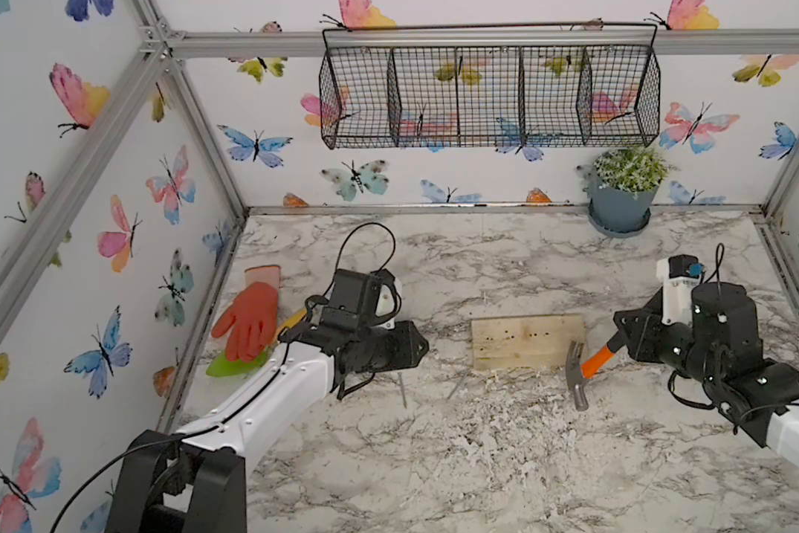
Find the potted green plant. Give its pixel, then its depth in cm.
(627, 180), 109.1 cm
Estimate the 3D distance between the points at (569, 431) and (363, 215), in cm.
63.7
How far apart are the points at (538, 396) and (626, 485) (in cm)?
19.3
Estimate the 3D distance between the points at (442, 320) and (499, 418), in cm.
22.1
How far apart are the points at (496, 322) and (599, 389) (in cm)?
21.1
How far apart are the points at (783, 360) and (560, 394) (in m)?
0.409
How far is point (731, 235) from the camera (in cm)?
119.2
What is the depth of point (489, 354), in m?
0.966
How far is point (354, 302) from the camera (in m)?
0.691
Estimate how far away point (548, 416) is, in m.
0.932
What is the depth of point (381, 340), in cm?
76.2
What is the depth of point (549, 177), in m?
1.226
